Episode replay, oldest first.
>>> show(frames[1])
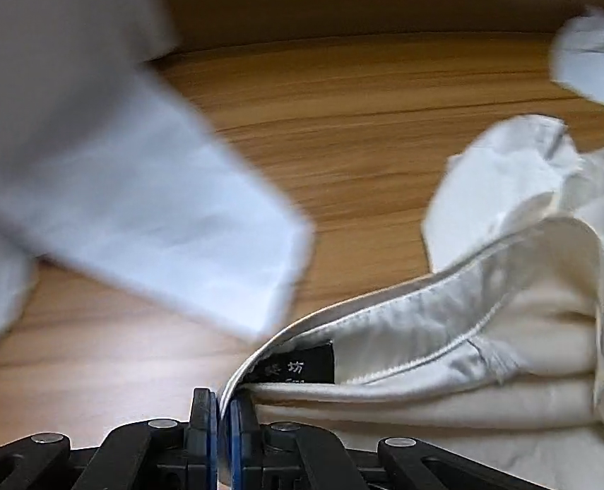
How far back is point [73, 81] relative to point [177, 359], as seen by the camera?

~2.0 in

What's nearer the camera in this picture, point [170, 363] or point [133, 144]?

Point [170, 363]

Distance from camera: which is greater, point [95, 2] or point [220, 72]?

Point [220, 72]

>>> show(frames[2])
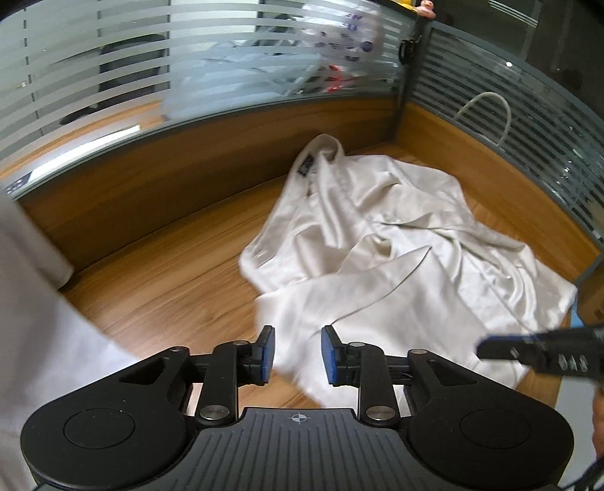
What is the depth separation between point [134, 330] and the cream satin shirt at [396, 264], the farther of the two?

~3.6 in

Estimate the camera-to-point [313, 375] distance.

~9.2 in

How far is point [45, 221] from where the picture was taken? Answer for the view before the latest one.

~11.6 in

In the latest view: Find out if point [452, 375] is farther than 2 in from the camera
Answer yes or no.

Yes

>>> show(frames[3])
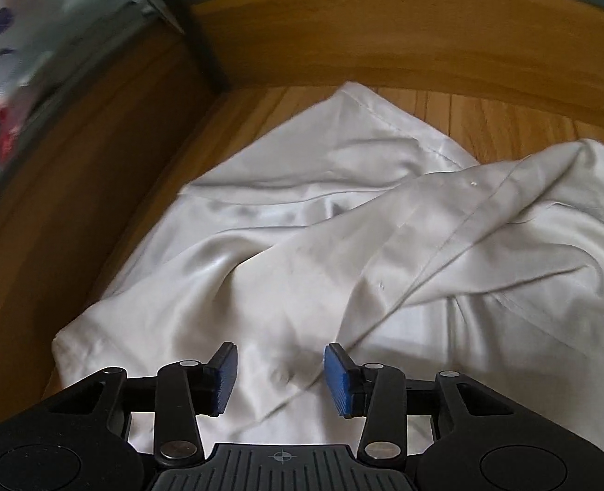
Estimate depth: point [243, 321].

~7.7 in

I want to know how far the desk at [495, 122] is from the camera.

~9.6 in

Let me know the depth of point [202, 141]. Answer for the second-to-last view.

~12.2 in

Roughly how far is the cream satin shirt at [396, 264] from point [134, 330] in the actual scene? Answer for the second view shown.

~12.1 in

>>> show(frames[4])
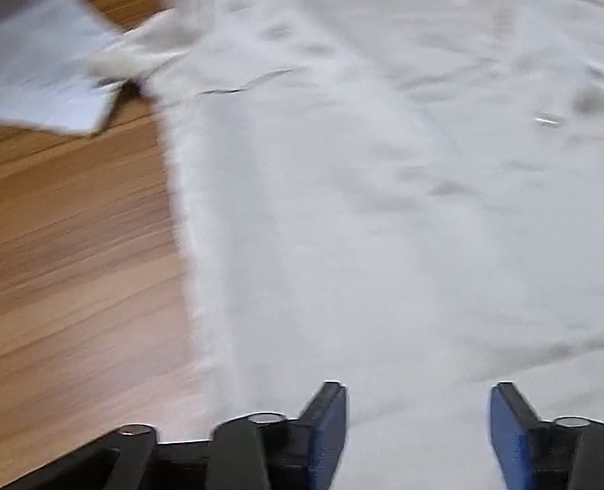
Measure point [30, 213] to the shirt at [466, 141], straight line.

~9.8 in

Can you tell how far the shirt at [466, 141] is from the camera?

~12.1 in

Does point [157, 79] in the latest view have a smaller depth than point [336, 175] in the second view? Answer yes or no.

Yes

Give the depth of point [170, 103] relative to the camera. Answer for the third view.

~12.4 in

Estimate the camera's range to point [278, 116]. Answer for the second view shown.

~14.4 in

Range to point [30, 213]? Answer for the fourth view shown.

~12.4 in

